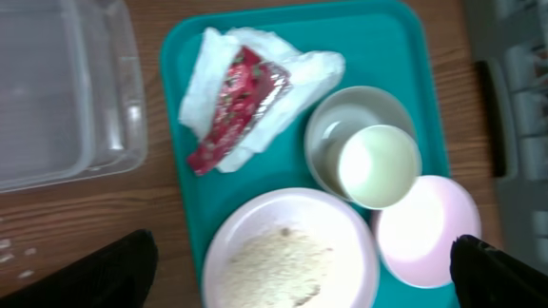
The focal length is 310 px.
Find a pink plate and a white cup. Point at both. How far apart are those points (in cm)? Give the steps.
Pink plate: pixel (417, 227), depth ≈ 36.9 cm
White cup: pixel (373, 160), depth ≈ 28.4 cm
Difference across the image ≈ 11.3 cm
Depth difference = 36.9 - 28.4 = 8.5 cm
Straight-line distance = sqrt(difference across the image^2 + depth difference^2) = sqrt(11.3^2 + 8.5^2) = 14.1 cm
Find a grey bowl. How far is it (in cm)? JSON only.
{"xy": [360, 107], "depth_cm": 35.4}
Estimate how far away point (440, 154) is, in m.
0.38
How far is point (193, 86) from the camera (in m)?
0.32
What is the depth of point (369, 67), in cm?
37.4
